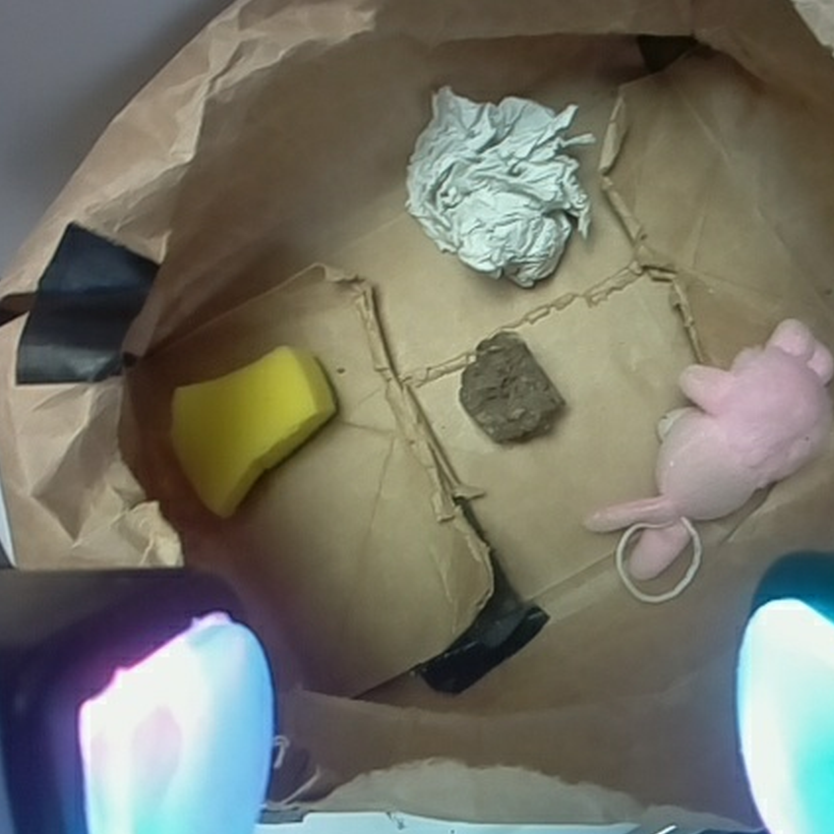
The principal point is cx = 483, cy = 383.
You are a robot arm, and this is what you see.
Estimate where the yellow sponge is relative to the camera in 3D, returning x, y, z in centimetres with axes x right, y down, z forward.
(-8.0, 1.5, 21.8)

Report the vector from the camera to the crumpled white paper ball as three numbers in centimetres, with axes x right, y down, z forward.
(0.5, -6.6, 21.5)

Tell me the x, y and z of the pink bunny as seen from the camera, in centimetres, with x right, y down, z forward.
(8.2, 1.5, 20.4)

